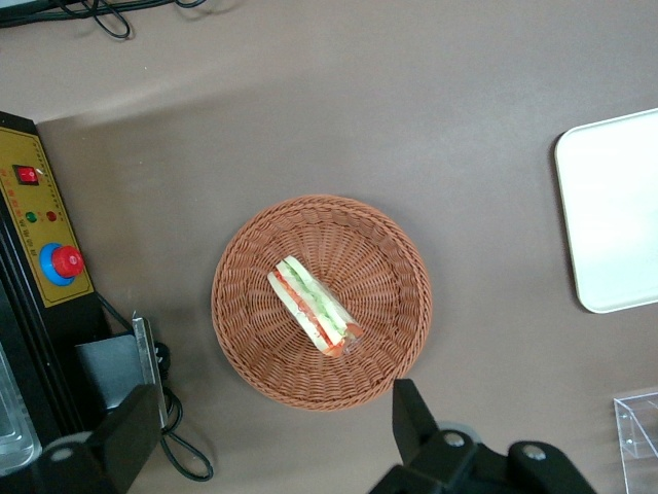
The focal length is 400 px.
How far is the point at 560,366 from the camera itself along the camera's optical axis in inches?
23.00

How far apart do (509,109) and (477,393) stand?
41.1cm

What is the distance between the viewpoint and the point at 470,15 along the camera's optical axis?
0.54m

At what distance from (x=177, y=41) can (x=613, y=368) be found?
30.75 inches

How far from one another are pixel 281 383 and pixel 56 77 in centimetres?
53.5

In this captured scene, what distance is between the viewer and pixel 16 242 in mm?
452

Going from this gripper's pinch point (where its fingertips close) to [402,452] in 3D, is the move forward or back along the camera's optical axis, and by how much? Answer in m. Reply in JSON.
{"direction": "back", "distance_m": 0.030}

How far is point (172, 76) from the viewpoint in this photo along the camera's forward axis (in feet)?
1.82

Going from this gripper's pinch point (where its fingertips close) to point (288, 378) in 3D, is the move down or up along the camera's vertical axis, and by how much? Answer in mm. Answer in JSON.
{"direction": "down", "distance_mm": 127}

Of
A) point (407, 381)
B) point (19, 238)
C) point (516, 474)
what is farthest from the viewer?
point (19, 238)

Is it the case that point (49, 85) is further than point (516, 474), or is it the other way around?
point (49, 85)

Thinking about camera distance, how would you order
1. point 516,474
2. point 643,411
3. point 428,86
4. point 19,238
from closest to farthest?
point 516,474, point 19,238, point 428,86, point 643,411

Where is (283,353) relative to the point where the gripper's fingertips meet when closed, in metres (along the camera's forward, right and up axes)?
(0.418, -0.059, -0.095)

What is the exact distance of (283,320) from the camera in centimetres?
57.6

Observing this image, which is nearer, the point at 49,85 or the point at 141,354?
the point at 141,354

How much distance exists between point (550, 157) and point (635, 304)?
245mm

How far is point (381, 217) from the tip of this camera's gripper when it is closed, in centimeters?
36.7

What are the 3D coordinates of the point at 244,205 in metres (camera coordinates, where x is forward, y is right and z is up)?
(0.572, -0.126, 0.067)

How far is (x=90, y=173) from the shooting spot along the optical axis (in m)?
0.57

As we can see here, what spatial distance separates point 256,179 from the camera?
1.861 feet

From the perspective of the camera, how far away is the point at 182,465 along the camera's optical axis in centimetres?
61.7

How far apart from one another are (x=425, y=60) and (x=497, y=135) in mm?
143

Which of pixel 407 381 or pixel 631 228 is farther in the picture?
pixel 631 228

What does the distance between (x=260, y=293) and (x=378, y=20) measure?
411 mm

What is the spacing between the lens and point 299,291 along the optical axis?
0.51 metres

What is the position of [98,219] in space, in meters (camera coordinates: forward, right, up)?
(0.579, -0.341, 0.048)

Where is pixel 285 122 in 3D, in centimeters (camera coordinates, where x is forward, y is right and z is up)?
(55.8, -6.5, 18.1)
